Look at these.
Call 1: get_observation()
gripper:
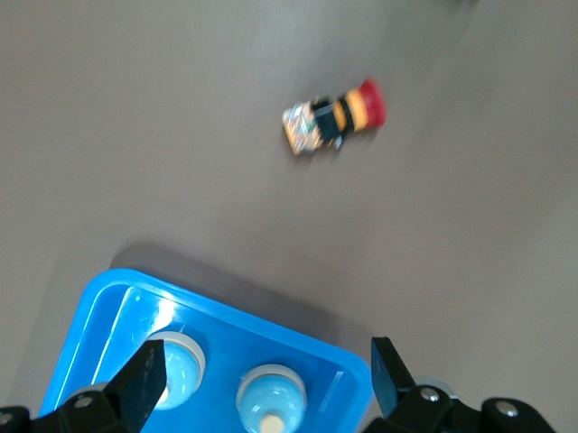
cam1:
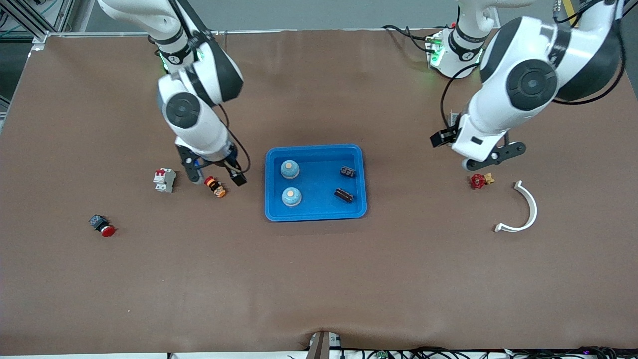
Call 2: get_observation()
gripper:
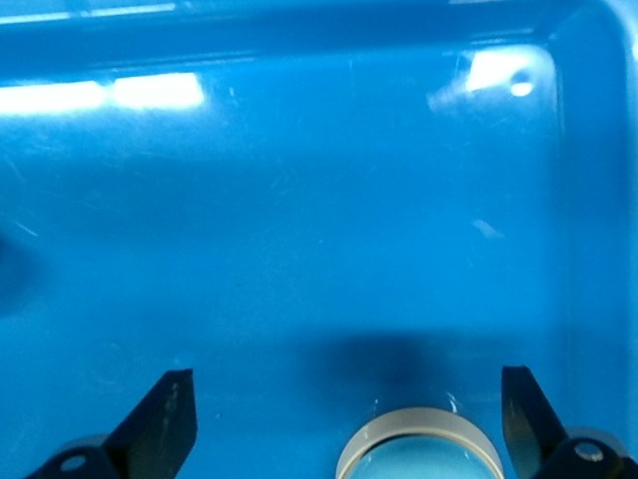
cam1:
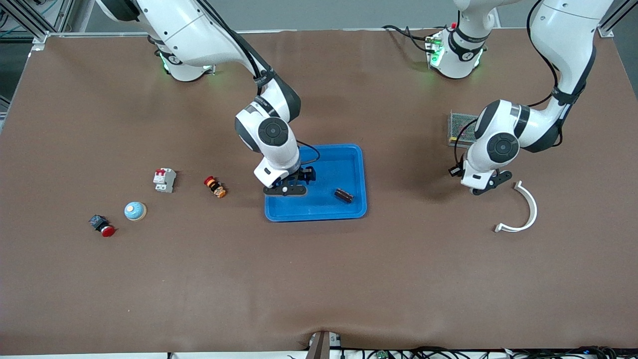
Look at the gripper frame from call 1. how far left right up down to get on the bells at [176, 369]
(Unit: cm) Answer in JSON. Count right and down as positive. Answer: {"right_cm": -8.0, "down_cm": 7.5}
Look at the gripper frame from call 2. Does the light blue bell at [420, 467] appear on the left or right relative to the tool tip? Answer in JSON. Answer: {"estimate": "right"}
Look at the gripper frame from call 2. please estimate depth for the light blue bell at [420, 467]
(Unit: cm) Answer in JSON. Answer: {"estimate_cm": 16.8}
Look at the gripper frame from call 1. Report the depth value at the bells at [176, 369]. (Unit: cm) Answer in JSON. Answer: {"estimate_cm": 27.9}
